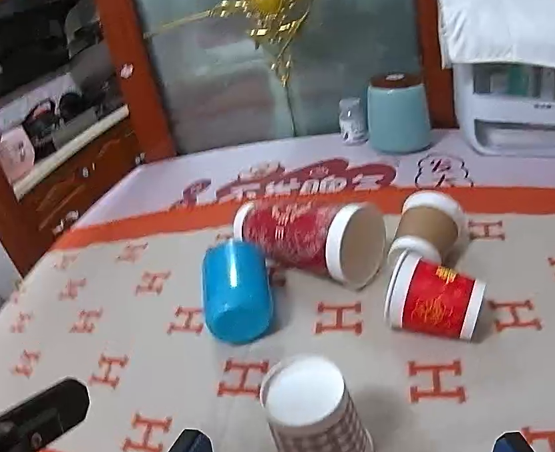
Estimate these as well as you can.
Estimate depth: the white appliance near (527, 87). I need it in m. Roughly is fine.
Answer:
0.59
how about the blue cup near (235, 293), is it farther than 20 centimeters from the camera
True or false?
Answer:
true
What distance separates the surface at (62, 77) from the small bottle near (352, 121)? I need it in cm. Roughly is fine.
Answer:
232
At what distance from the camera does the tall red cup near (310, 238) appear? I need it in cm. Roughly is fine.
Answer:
42
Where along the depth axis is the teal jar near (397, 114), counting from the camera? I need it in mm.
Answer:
680
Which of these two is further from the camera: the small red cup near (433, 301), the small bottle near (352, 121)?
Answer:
small bottle
